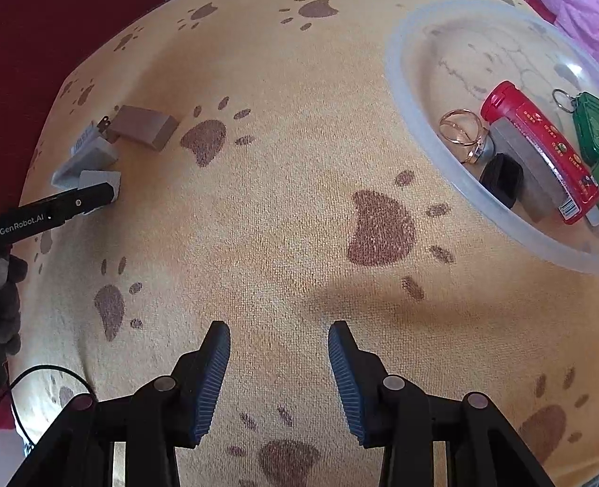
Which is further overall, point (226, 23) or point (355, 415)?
point (226, 23)

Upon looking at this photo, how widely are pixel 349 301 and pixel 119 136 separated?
272 millimetres

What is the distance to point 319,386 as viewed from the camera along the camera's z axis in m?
0.145

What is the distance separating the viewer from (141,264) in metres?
0.195

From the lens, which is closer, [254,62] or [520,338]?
[520,338]

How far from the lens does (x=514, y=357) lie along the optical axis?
120mm

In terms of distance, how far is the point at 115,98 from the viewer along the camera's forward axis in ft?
0.895

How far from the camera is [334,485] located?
126mm

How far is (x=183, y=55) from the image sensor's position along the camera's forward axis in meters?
0.252

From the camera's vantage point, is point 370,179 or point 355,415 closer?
point 355,415

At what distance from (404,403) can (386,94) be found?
0.187 metres

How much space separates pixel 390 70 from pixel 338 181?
7.7 centimetres

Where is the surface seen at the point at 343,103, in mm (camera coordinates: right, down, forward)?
(32, -97, 184)

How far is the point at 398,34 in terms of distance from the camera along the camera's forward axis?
0.494 feet

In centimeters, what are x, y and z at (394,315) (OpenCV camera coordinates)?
(5.1, 3.8, 14.5)

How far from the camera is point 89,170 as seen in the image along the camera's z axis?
232mm

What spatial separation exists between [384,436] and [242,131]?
0.202 meters
